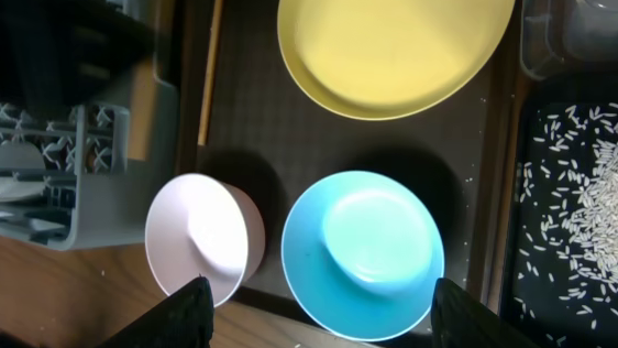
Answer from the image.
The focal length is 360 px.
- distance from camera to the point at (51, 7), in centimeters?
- 17.6 centimeters
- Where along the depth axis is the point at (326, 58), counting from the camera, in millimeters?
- 311 millimeters
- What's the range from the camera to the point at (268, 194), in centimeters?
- 33.9 centimeters
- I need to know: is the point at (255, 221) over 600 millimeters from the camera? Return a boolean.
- False
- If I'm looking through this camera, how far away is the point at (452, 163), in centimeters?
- 26.8 centimeters
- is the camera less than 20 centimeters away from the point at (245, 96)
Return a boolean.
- False
